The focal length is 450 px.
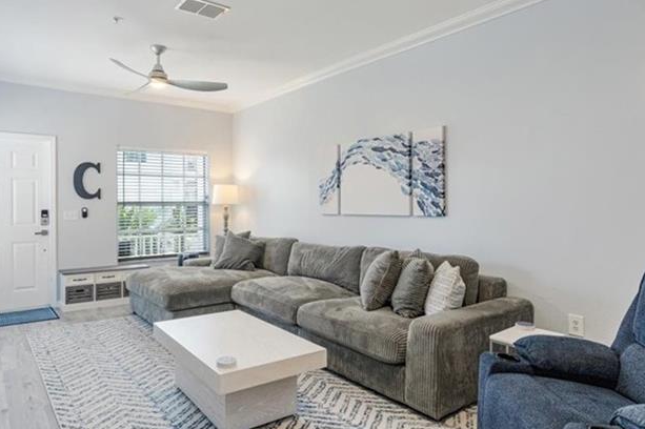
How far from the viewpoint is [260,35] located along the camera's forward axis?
3.89 meters

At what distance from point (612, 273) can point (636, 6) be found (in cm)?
162

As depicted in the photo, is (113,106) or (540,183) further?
(113,106)

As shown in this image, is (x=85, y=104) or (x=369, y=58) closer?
(x=369, y=58)

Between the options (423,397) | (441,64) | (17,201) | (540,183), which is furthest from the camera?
(17,201)

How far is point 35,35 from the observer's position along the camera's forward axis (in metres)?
3.74

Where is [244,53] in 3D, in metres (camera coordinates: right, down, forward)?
(-0.78, -1.58, 4.33)

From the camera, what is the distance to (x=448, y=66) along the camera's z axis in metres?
3.79

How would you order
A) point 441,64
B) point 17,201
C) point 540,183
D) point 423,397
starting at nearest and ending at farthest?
point 423,397 < point 540,183 < point 441,64 < point 17,201

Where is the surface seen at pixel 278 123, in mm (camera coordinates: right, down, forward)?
(-595, -1189, 5804)

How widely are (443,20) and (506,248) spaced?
6.14ft

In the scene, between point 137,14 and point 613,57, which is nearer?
point 613,57

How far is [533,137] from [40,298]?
546 cm

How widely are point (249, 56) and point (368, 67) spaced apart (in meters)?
1.20

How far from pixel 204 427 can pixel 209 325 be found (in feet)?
2.31

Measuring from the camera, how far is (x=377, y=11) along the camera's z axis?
345 centimetres

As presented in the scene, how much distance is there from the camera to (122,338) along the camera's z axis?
4.09 meters

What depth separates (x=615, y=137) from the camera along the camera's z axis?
2875mm

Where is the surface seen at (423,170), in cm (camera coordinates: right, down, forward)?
(86, -38, 395)

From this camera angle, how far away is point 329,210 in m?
4.94

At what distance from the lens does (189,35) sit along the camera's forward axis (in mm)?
3807

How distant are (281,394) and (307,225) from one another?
2.86 meters

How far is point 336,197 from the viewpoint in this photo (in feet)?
15.9
